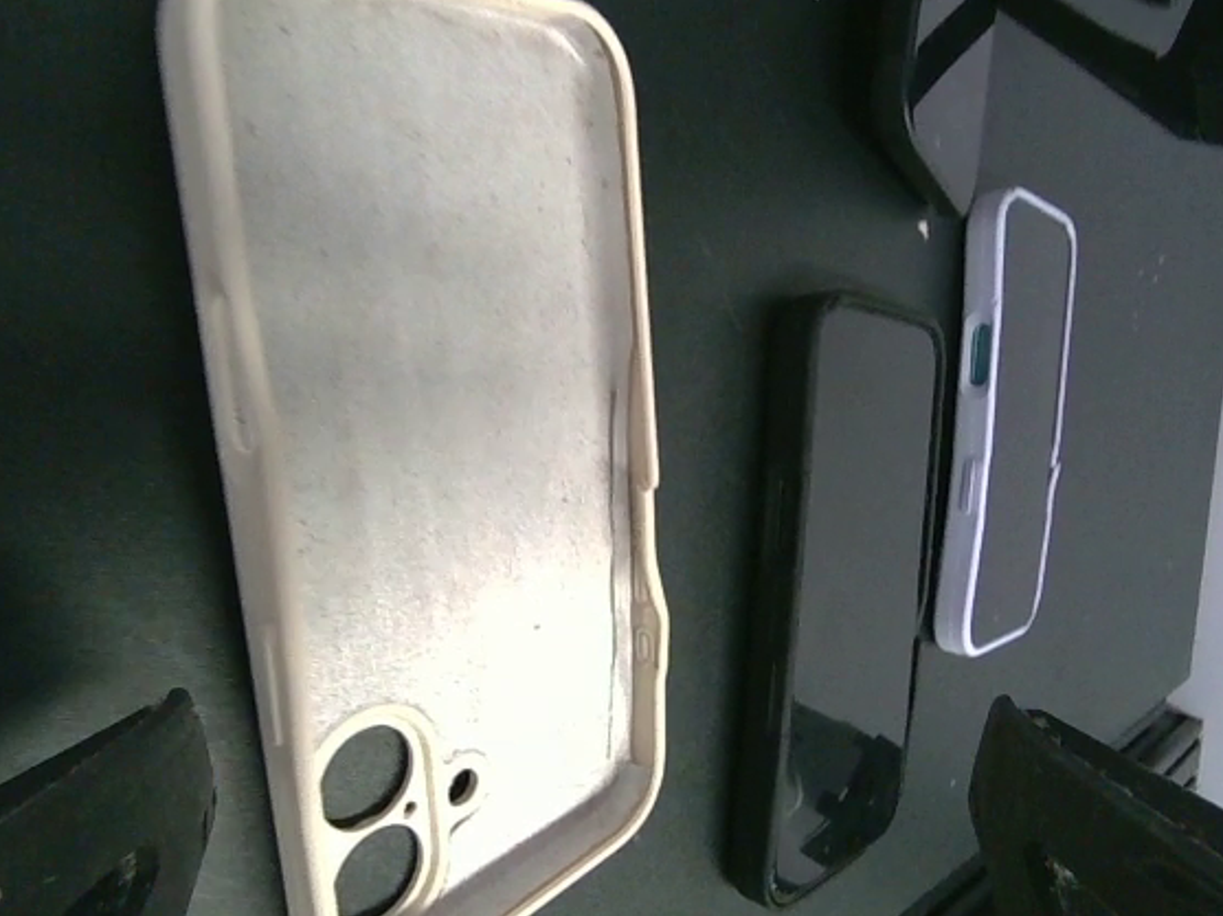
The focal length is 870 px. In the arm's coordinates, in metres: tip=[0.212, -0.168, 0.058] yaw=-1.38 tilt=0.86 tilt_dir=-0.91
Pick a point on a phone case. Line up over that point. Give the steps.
Phone case: at (405, 132)
Spot straight below the gripper: (358, 655)
Error right in the picture ≈ 0.007 m
Error up in the picture ≈ 0.077 m
Picture right, in the arm's axes = (cos(yaw), sin(yaw)) = (cos(-1.38), sin(-1.38)) = (0.190, -0.982)
Picture up, in the arm's axes = (-sin(yaw), cos(yaw)) = (0.982, 0.190)
Move = error right × picture right + error up × picture up = 0.007 × (0.190, -0.982) + 0.077 × (0.982, 0.190) = (0.077, 0.008) m
Goal = tip + move = (0.212, -0.168) + (0.077, 0.008) = (0.289, -0.160) m
Distance to move = √(0.077² + 0.008²) = 0.077 m
Lined up already (within 0.02 m)? 0.077 ≥ 0.02, so no
